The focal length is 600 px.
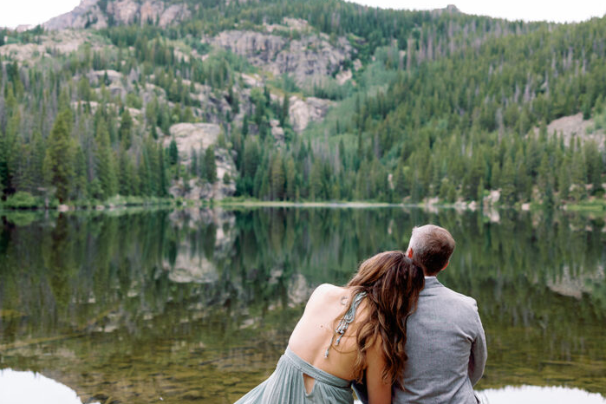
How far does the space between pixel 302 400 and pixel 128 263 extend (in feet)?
61.6

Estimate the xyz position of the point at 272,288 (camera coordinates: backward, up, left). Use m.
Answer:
(-17.46, -2.51, 0.88)

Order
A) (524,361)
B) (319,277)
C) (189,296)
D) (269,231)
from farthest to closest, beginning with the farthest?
(269,231) > (319,277) > (189,296) > (524,361)

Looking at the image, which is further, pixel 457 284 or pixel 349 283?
pixel 457 284

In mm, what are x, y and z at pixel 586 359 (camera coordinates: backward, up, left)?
(-10131, -2685, -4837)

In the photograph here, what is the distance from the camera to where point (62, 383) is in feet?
29.1

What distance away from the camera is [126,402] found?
26.7 ft

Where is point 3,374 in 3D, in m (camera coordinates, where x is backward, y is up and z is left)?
(-9.28, -2.64, 4.59)

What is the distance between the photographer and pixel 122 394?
8417 millimetres

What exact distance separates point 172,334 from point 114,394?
329 cm

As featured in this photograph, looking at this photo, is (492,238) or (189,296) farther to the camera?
(492,238)

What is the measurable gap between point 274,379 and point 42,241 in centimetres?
2885

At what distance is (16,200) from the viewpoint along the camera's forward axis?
7687 cm

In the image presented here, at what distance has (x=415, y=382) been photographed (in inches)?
171

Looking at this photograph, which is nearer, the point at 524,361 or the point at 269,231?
the point at 524,361

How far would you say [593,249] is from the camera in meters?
27.9

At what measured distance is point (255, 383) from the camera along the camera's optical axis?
8952 millimetres

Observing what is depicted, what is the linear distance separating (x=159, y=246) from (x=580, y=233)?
2736 cm

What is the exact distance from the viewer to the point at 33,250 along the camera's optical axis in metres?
26.0

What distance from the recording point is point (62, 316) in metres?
13.0

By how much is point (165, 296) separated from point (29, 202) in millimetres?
69974

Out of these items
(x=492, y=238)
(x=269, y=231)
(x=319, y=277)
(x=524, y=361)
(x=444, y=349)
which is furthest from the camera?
(x=269, y=231)

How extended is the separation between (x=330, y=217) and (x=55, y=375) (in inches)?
2433
